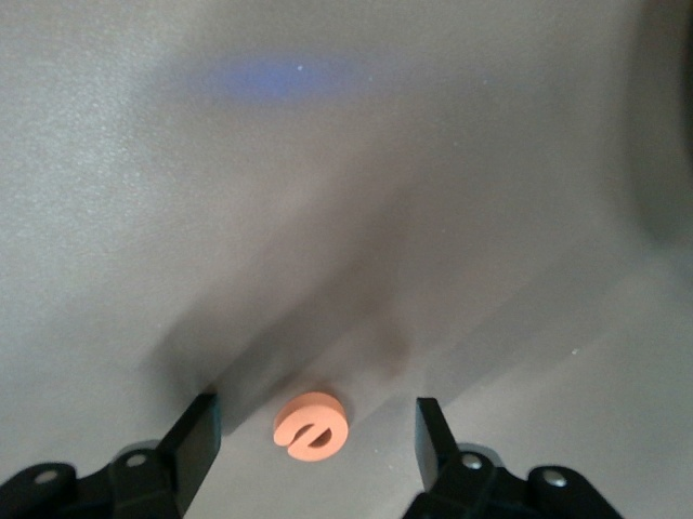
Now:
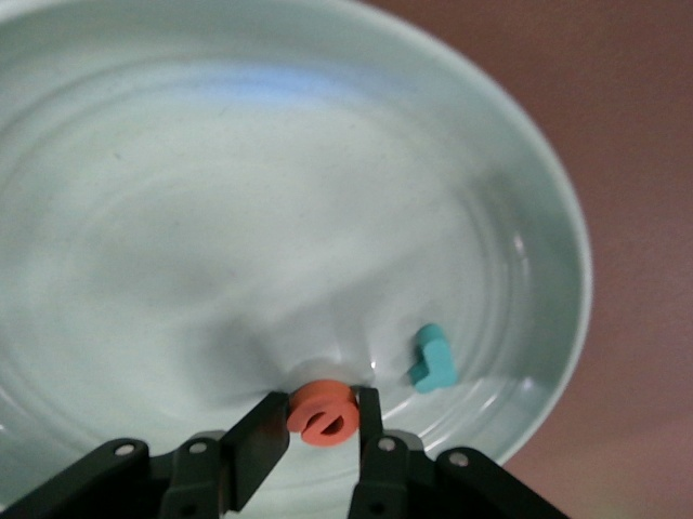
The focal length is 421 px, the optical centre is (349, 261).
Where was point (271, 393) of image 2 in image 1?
on the gripper
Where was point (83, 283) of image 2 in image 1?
out of view
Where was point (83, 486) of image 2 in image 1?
on the gripper
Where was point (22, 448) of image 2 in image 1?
out of view
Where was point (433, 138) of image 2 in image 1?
out of view
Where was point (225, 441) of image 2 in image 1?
on the gripper
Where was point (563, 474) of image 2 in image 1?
out of view
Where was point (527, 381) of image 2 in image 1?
out of view
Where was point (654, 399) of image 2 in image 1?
out of view
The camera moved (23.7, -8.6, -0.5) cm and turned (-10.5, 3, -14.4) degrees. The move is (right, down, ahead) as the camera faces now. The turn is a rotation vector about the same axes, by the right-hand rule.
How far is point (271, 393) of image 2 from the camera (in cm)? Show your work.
Same point in image 1: it moves with the camera, so can't triangulate
Depth: about 15.1 cm
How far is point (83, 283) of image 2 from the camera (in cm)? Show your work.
Same point in image 1: out of view, so can't triangulate
Depth: about 12.3 cm
